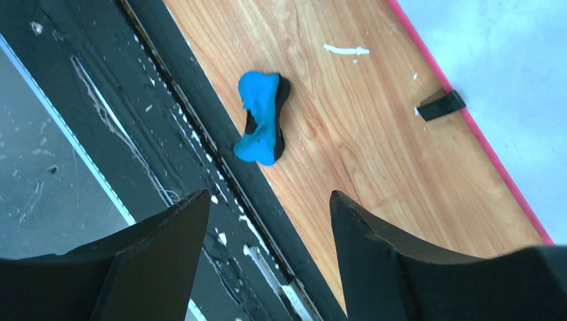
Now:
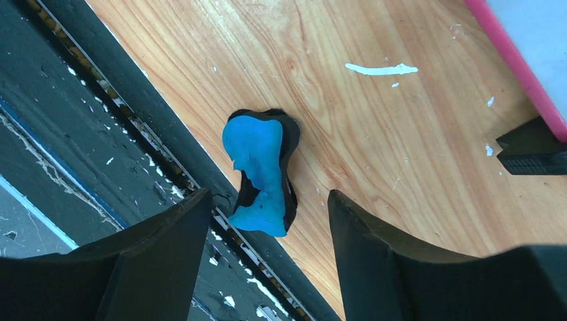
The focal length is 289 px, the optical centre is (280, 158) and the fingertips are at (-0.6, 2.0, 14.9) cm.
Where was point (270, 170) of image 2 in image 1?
[268, 110]
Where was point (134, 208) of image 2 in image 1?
[159, 149]
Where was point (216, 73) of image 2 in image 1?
[238, 45]
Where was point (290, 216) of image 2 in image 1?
[279, 148]
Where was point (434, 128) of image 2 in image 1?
[380, 92]
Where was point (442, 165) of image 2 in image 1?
[386, 120]
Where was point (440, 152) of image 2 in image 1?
[384, 110]
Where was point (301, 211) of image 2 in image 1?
[286, 154]
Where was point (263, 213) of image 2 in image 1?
[259, 146]
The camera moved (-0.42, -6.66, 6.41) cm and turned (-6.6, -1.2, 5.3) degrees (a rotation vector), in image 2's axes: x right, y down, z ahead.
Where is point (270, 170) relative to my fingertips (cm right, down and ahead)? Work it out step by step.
Same point in image 1: (268, 110)
Lens distortion: small
With the camera's turn undone = (268, 110) rotated by (6.6, 1.2, -5.3) degrees = (268, 76)
Parallax in y = 76 - 170 = -94 px
Pixels from centre = 76 - 158 = -82 px
Depth = (focal length × move down - pixels from centre × move ahead) / parallax = (289 × (-6.66) - (-82) × 6.41) / (-94) = (-1924.74 - (-525.62)) / (-94) = -1399.12 / (-94) = 14.9 cm
Right of the camera = (x - centre x) × depth / focal length = (270 - 280) × 14.9 / 289 = -0.5 cm
Down from the camera = (y - centre y) × depth / focal length = (170 - 158) × 14.9 / 289 = 0.6 cm
Offset = (right, down, depth) - fingertips = (-0.5, 0.6, 14.9) - (-0.6, 2.0, 14.9) = (0.1, -1.4, 0.0) cm
Between the fingers? maybe
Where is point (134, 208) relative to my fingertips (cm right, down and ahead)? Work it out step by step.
Same point in image 1: (159, 149)
Lens distortion: small
With the camera's turn undone = (159, 149) rotated by (6.6, 1.2, -5.3) degrees = (163, 127)
Parallax in y = 127 - 208 = -81 px
Pixels from centre = 127 - 158 = -31 px
Depth = (focal length × move down - pixels from centre × move ahead) / parallax = (289 × (-6.66) - (-31) × 6.41) / (-81) = (-1924.74 - (-198.71)) / (-81) = -1726.03 / (-81) = 21.3 cm
Right of the camera = (x - centre x) × depth / focal length = (134 - 280) × 21.3 / 289 = -10.8 cm
Down from the camera = (y - centre y) × depth / focal length = (208 - 158) × 21.3 / 289 = 3.7 cm
Offset = (right, down, depth) - fingertips = (-10.8, 3.7, 21.3) - (-0.6, 2.0, 14.9) = (-10.2, 1.7, 6.4) cm
Between the fingers? no
